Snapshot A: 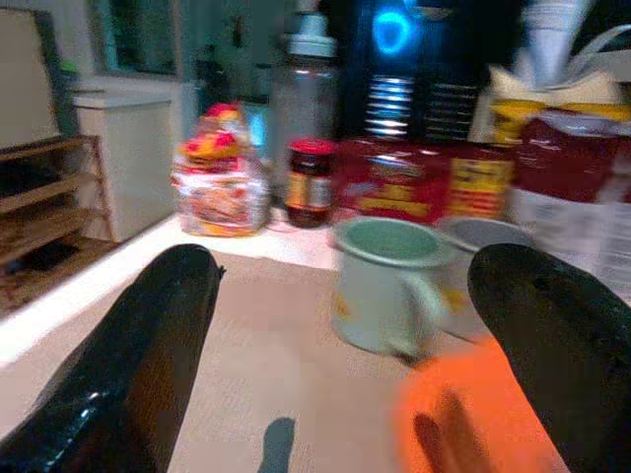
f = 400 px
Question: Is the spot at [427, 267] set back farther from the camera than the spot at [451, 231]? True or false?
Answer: False

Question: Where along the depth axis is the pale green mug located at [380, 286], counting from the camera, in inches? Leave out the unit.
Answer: 10.6

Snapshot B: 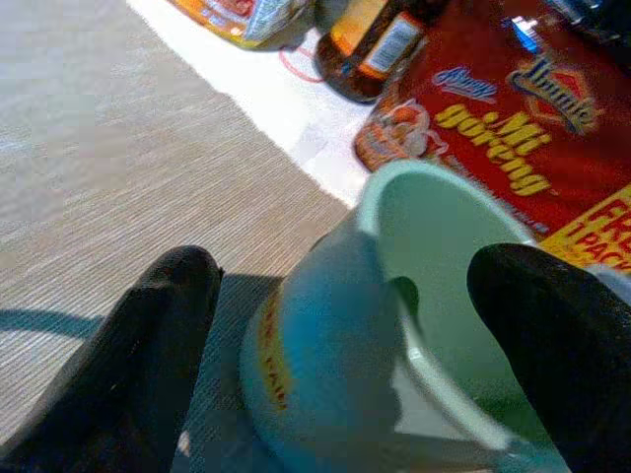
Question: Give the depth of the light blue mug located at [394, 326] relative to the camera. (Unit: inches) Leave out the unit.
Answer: 3.2

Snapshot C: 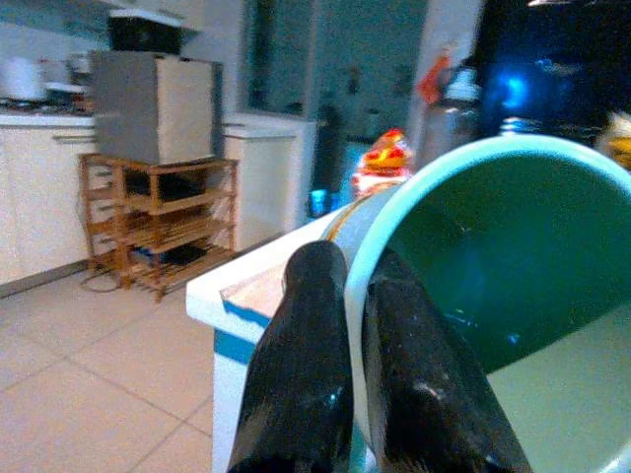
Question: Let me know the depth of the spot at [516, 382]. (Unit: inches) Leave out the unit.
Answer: 5.1

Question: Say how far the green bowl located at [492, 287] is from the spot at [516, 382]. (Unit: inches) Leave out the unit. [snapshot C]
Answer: 1.3

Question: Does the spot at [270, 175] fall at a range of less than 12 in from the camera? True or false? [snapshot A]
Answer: False

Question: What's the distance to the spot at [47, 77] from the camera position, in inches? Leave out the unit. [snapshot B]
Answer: 6.5

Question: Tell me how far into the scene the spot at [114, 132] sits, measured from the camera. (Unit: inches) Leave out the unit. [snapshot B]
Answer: 6.6

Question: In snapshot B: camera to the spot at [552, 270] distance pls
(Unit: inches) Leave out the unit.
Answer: 3.1

